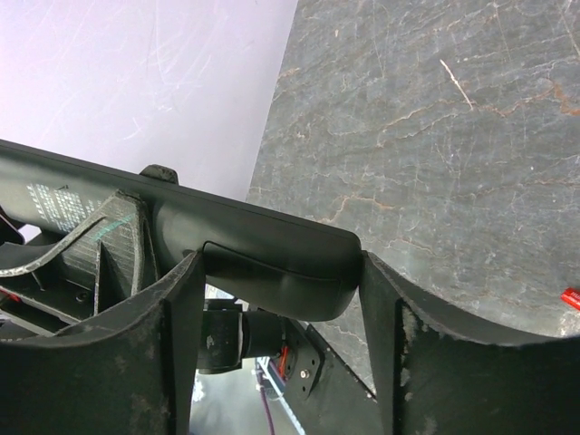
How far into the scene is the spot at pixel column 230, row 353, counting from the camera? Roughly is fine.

41 centimeters

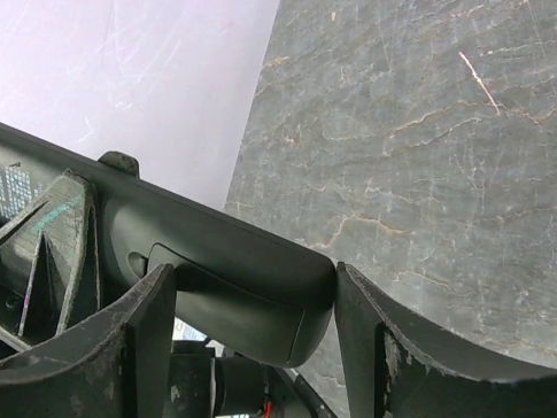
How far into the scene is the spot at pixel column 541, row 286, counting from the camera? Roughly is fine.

28 centimeters

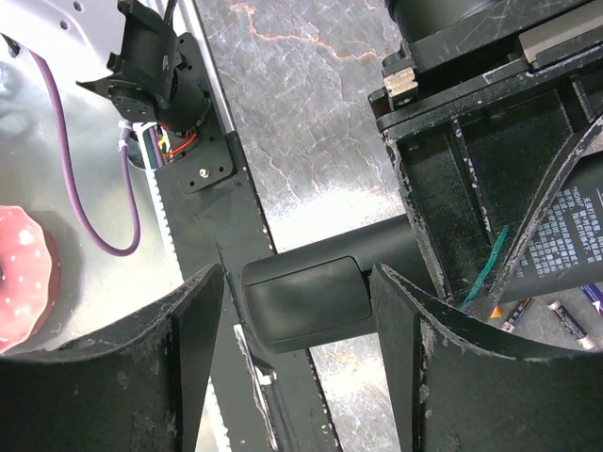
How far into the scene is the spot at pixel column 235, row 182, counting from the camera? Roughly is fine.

42 centimeters

